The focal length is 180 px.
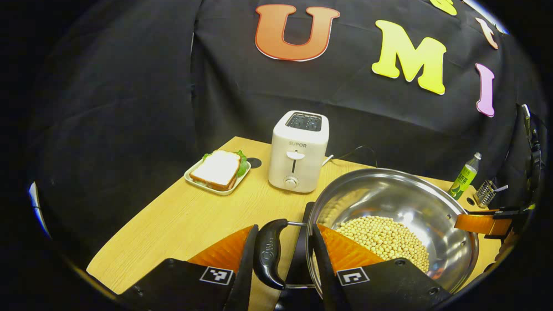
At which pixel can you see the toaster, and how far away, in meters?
(298, 151), 0.349 meters

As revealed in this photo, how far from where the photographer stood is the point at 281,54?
53.2 cm

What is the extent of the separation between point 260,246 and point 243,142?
555 millimetres

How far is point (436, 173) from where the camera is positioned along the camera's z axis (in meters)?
0.584

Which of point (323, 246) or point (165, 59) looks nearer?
point (323, 246)

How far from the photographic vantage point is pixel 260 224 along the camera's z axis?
0.307 m

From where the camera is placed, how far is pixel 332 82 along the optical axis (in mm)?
548

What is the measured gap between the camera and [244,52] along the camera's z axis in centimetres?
54.0

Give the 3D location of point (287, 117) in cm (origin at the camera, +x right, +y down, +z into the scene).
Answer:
(2.8, -10.9, 44.0)

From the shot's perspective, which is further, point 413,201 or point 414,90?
point 414,90

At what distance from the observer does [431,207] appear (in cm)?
20.1

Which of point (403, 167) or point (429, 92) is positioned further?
point (403, 167)

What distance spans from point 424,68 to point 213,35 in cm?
83.7

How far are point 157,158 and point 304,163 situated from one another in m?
0.549

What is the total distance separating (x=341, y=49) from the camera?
48.5cm

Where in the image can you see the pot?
(392, 220)

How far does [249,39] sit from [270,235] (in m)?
0.679

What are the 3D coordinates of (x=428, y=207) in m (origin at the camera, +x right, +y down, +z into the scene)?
(0.255, 0.105, 0.205)

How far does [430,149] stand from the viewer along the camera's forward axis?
21.33 inches
